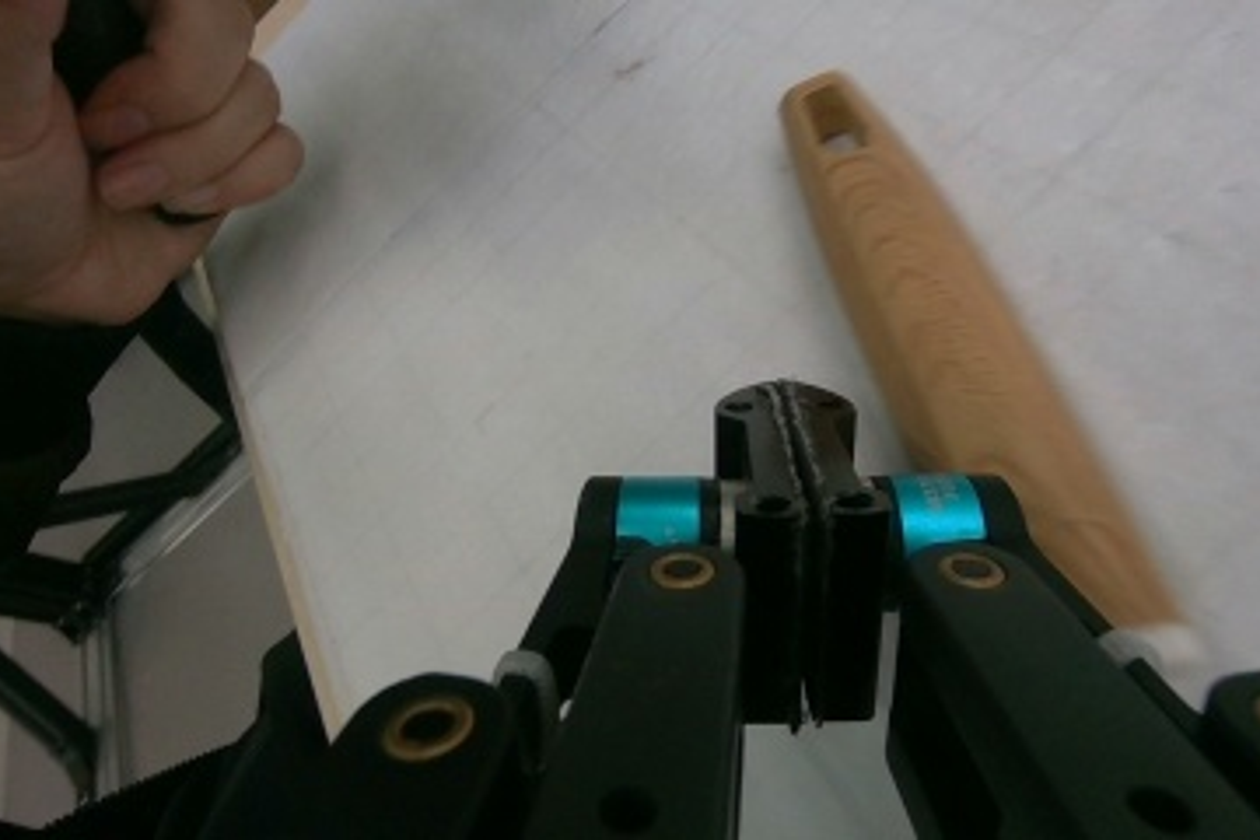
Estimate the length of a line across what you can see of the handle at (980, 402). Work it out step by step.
True span ≈ 2.5 cm
Edges: (904, 446), (1046, 364)
Apparent span = √((1046 − 904)² + (446 − 364)²) = 164 px
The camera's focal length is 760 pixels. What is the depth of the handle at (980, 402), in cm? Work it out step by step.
Depth = focal length × true span / apparent span = 760 × 2.5 / 164 = 11.6 cm
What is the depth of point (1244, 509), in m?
0.10
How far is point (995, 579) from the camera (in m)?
0.07
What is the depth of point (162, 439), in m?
1.40
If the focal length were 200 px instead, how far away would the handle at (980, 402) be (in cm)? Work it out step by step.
Depth = focal length × true span / apparent span = 200 × 2.5 / 164 = 3.0 cm
